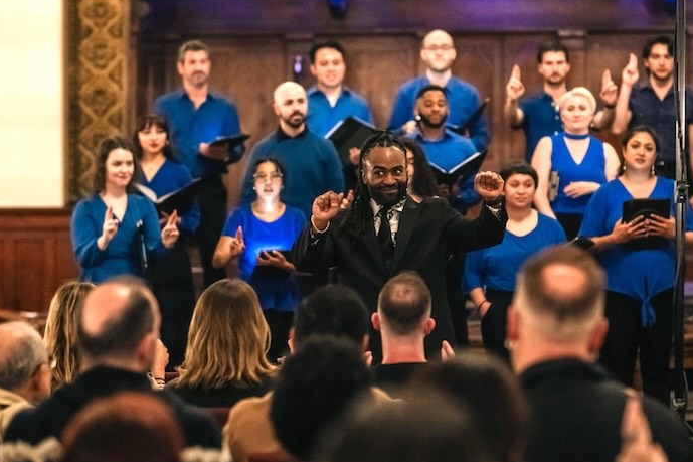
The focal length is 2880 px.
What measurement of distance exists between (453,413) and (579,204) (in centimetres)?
1043

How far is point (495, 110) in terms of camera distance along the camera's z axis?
58.4ft

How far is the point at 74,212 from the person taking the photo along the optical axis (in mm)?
12064

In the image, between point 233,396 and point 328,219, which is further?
point 328,219

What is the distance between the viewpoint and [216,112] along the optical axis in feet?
46.4

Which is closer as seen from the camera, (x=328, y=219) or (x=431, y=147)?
(x=328, y=219)

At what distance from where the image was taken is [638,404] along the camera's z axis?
4.71m

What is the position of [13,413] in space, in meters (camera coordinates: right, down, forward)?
(-0.69, 0.38, 6.00)

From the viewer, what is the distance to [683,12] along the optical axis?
33.3 feet

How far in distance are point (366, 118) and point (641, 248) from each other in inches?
105

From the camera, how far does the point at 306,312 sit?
669 cm

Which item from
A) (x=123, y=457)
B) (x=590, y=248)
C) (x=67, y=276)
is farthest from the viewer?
(x=67, y=276)

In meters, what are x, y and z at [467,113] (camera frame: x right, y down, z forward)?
(0.60, -0.58, 14.29)

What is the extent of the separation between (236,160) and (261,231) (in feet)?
5.37

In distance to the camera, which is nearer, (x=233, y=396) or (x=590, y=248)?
(x=233, y=396)

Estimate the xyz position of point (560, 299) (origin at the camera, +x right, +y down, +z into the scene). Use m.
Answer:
(0.36, 0.12, 4.88)

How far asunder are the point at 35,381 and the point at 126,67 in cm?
1048

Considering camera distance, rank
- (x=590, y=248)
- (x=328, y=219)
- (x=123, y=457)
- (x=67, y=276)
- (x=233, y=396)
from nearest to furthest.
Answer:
(x=123, y=457) → (x=233, y=396) → (x=328, y=219) → (x=590, y=248) → (x=67, y=276)

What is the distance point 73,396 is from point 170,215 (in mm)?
7145

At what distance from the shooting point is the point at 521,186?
476 inches

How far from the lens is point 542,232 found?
39.7 ft

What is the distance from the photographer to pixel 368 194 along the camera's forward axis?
9.82m

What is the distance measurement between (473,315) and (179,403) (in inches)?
387
